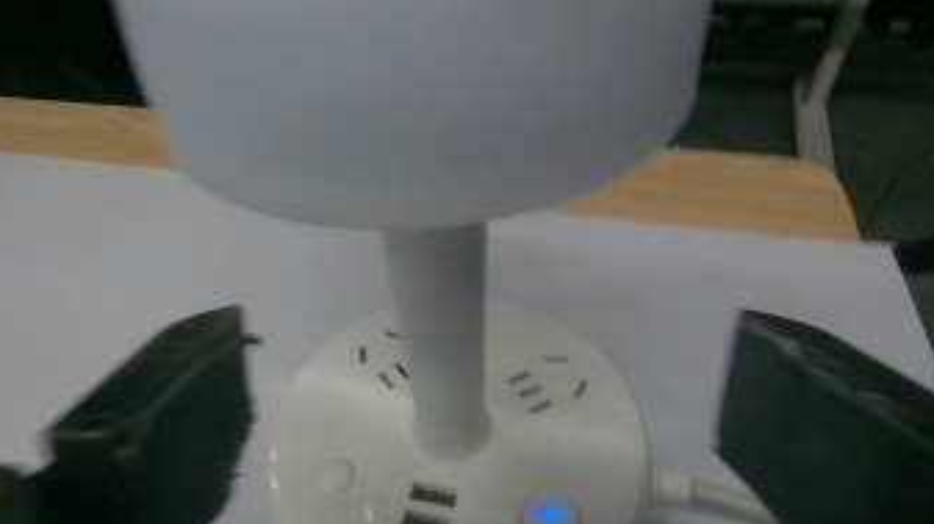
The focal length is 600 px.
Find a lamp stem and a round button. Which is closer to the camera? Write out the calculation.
Lamp stem: pixel (433, 256), depth ~ 12.6 cm
Round button: pixel (547, 517), depth ~ 16.4 cm
Comparison: 12.6 < 16.4
Closer to the camera: lamp stem
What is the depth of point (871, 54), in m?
1.700
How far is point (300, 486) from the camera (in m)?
0.179
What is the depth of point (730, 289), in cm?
25.8
